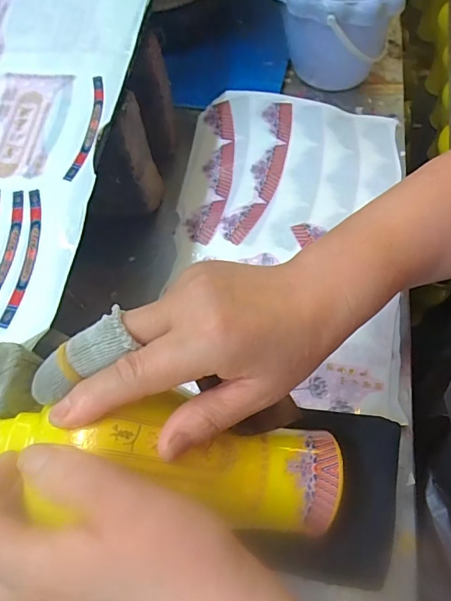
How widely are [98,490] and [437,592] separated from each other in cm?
28.7

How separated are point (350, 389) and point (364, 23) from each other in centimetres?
39.2

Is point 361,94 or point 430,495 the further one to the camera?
point 361,94

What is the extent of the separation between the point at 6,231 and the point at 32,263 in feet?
0.11

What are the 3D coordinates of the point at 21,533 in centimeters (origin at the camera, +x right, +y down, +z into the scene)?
(-8.2, 9.9, 18.7)

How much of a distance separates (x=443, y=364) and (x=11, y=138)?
1.376 ft

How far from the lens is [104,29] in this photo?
43.7 cm

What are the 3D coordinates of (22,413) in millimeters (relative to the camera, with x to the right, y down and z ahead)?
(-102, 64, 247)

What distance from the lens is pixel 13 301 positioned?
1.023 feet

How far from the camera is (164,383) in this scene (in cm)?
20.1

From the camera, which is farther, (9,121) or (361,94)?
(361,94)

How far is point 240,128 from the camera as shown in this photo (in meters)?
0.56

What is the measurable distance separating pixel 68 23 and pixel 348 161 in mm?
293

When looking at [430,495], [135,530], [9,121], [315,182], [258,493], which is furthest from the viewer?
[315,182]

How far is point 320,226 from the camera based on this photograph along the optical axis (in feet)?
1.56

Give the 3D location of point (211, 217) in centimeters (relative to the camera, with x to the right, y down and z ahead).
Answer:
(-0.5, -8.3, 49.8)

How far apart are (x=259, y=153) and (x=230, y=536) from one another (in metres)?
0.44

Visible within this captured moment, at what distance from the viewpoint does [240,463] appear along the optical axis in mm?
236

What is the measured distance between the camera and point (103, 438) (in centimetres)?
20.8

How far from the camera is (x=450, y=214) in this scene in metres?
0.29

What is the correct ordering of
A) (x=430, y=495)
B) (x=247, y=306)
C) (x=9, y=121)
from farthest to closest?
(x=9, y=121) > (x=430, y=495) > (x=247, y=306)

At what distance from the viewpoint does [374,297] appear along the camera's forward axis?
253mm

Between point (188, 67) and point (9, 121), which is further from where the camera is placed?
point (188, 67)
